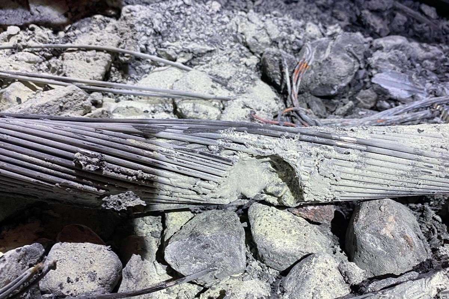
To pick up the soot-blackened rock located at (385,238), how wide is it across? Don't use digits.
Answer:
Three inches.
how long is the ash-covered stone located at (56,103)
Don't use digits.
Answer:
Four inches.
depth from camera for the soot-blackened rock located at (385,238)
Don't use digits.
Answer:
Twenty-one inches.
